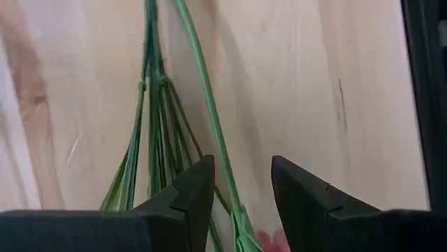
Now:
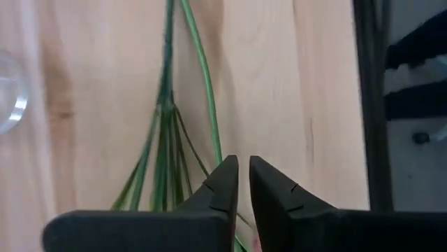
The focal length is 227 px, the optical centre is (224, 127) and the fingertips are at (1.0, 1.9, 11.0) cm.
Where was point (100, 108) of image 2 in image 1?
[76, 88]
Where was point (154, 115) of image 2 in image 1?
[140, 89]
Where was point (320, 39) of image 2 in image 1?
out of view
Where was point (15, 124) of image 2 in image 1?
out of view
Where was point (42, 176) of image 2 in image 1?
[20, 170]
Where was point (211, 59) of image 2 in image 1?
[203, 15]
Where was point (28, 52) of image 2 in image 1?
out of view
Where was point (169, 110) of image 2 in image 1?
[158, 82]
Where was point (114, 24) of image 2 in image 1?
out of view
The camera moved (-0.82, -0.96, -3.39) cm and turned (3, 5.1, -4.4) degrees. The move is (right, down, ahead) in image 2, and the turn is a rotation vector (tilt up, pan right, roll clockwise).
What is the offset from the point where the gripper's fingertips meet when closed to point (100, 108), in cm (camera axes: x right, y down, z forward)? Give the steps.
Same point in image 1: (76, 88)
Lens distortion: small
Corrected for the turn = (76, 88) rotated by (-3, -5.1, 4.4) degrees = (50, 85)
Shift in x = 50 - 100 = -50 px
Pixels from centre = 50 - 224 = -174 px
Depth = (focal length · move right - pixels from centre · move ahead) / shift = (227 · (-0.82) - (-174) · (-3.39)) / (-50) = (-186.14 - 589.86) / (-50) = -776 / (-50) = 15.5 cm
Right of the camera ≈ -8.6 cm
Down from the camera ≈ -1.4 cm
From the fingertips = (right, down, depth) - fingertips = (-8.6, -1.4, 15.5) - (1.0, 1.9, 11.0) = (-9.6, -3.3, 4.5) cm
Would the fingertips close on that exact spot? no
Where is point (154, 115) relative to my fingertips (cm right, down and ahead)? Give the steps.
Same point in image 1: (140, 89)
Lens distortion: small
Corrected for the turn = (140, 89) rotated by (-3, -5.1, 4.4) degrees = (120, 93)
Shift in x = 120 - 154 = -34 px
Pixels from centre = 120 - 224 = -104 px
Depth = (focal length · move right - pixels from centre · move ahead) / shift = (227 · (-0.82) - (-104) · (-3.39)) / (-34) = (-186.14 - 352.56) / (-34) = -538.7 / (-34) = 15.8 cm
Right of the camera = (x - centre x) · depth / focal length = (154 - 224) · 15.8 / 227 = -4.9 cm
Down from the camera = (y - centre y) · depth / focal length = (115 - 127) · 15.8 / 227 = -0.8 cm
From the fingertips = (right, down, depth) - fingertips = (-4.9, -0.8, 15.8) - (1.0, 1.9, 11.0) = (-5.9, -2.7, 4.8) cm
Would the fingertips close on that exact spot? no
